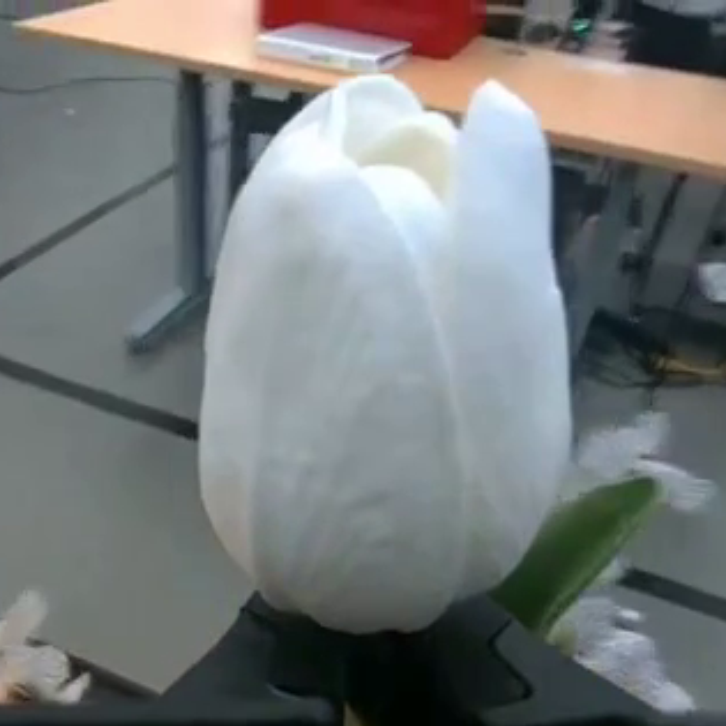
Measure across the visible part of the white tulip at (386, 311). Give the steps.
True size ≈ 6.1 cm
Edges: (386, 77), (386, 628)
Size in pixels = 628 - 77 = 551 px
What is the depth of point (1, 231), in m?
2.69
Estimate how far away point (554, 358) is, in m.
0.08
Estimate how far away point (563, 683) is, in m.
0.06
